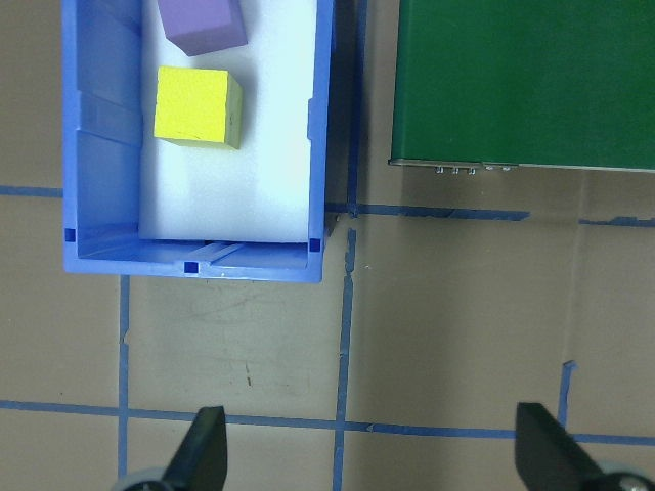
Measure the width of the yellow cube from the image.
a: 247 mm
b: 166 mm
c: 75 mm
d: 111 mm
c

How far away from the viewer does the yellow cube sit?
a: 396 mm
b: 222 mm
a

